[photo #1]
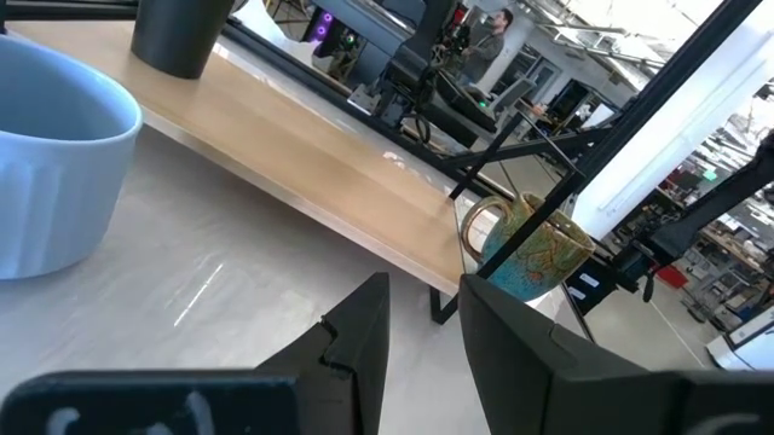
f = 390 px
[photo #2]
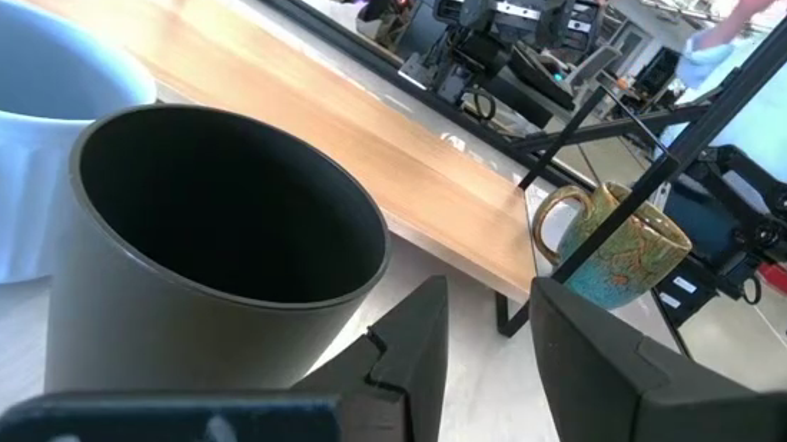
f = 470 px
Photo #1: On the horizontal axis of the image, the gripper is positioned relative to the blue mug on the right.
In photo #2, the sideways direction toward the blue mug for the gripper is left.
